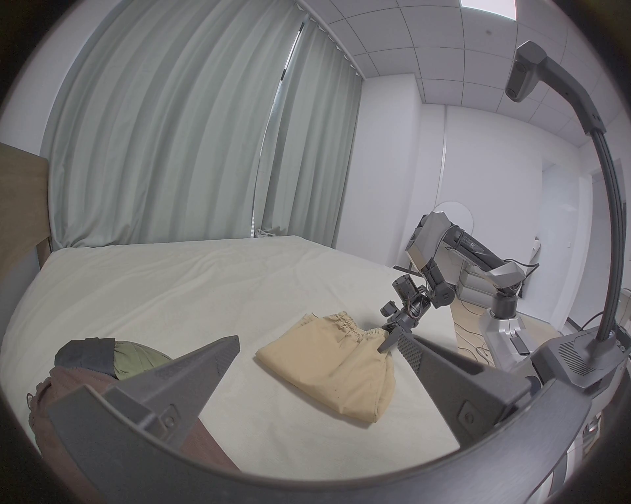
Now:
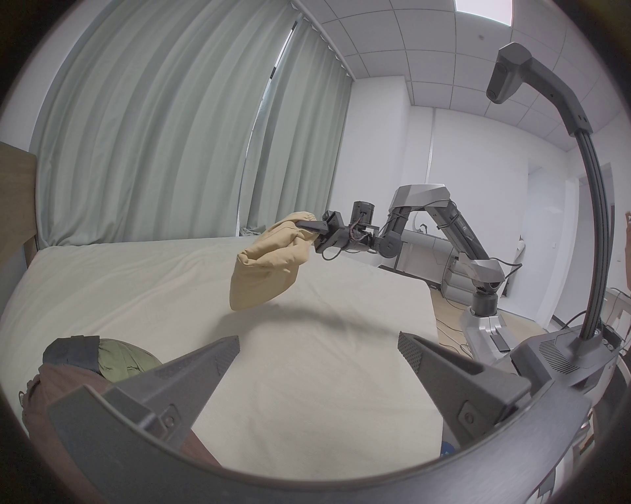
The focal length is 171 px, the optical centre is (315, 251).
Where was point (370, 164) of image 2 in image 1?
[383, 164]
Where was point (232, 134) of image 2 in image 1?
[245, 136]
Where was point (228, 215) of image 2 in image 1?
[243, 217]
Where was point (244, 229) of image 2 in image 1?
[258, 230]
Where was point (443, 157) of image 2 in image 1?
[457, 155]
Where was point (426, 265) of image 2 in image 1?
[442, 265]
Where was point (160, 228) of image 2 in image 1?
[176, 230]
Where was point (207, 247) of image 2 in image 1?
[222, 249]
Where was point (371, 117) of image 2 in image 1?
[382, 116]
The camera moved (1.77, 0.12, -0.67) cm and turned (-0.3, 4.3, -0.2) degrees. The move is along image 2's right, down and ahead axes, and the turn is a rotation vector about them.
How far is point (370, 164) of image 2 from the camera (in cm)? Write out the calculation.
Same point in image 1: (383, 164)
Lens distortion: too large to triangulate
Estimated depth ~ 204.2 cm
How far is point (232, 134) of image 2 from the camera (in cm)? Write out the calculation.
Same point in image 1: (245, 136)
Lens distortion: too large to triangulate
Estimated depth ~ 103.4 cm
